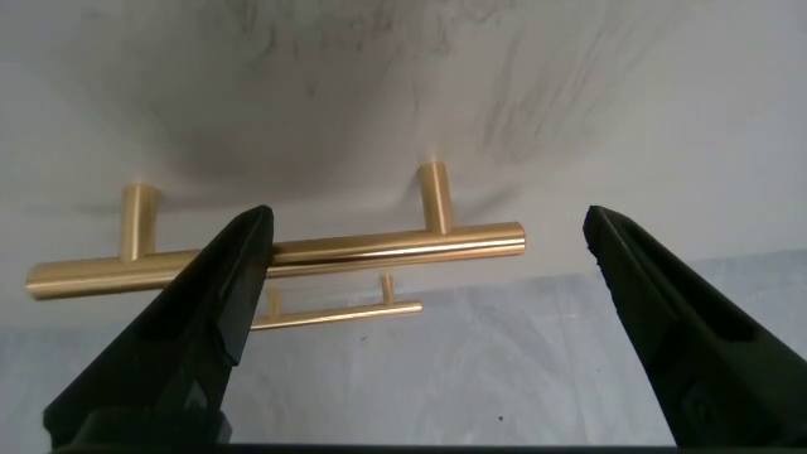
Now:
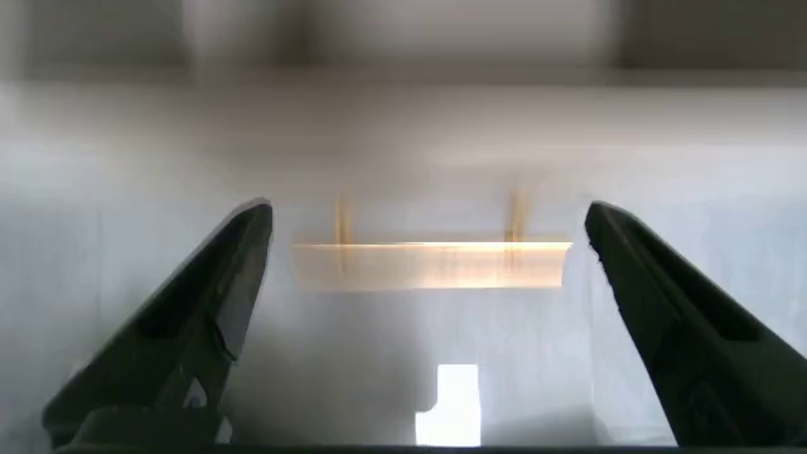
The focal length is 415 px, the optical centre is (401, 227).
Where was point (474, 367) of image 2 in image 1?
out of view
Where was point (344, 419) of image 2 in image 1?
out of view
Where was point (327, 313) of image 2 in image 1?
out of view
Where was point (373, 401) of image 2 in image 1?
out of view
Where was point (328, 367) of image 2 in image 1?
out of view
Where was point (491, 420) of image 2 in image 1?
out of view
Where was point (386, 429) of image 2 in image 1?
out of view
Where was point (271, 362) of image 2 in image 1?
out of view
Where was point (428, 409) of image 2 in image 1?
out of view
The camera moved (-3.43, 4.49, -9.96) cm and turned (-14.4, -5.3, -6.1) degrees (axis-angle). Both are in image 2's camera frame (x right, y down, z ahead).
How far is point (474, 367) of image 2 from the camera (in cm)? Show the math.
In image 1: out of view, so can't triangulate
Depth by eye ~ 28.8 cm
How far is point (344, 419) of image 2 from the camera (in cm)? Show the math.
In image 1: out of view, so can't triangulate
Depth by eye ~ 28.6 cm
